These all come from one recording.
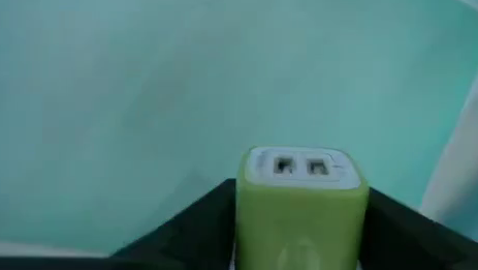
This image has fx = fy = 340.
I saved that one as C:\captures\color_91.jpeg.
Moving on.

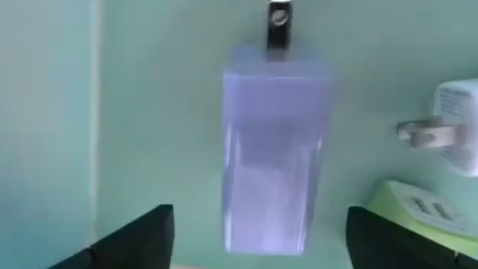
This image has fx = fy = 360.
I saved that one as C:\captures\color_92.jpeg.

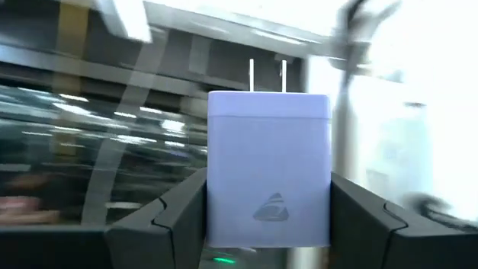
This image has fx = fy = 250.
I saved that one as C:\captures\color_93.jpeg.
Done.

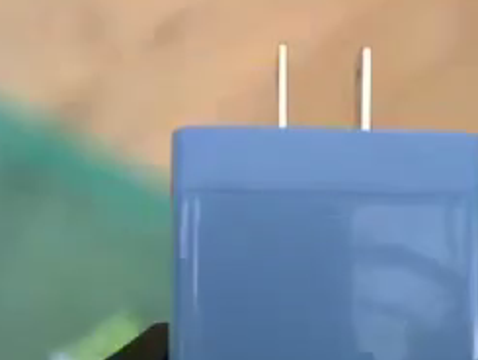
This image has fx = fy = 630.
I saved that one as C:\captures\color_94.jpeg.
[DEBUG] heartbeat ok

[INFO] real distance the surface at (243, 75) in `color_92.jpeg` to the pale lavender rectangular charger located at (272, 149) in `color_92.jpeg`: 23 millimeters
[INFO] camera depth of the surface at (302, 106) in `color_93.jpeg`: 83 millimeters
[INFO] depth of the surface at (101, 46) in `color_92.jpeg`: 133 millimeters
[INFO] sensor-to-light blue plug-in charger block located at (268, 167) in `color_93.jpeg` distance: 82 millimeters
